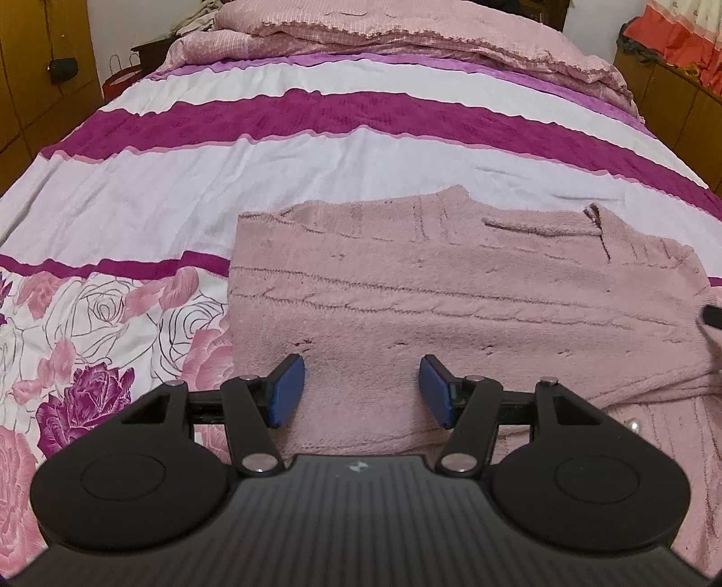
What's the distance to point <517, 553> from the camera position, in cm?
3.5 centimetres

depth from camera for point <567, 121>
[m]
0.547 metres

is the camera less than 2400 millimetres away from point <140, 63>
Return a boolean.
true

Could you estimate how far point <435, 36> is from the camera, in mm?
740 millimetres

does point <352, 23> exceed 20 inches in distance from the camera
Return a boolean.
true

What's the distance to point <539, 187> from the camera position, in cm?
31.7 centimetres

